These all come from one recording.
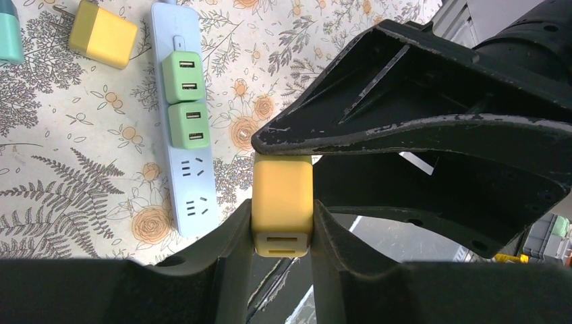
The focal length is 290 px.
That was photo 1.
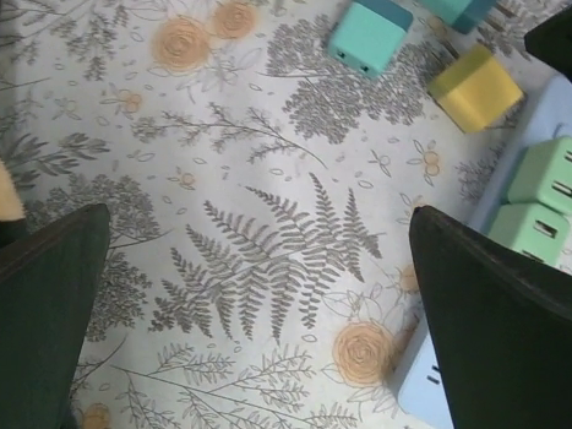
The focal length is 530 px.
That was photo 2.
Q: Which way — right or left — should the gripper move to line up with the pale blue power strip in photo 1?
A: left
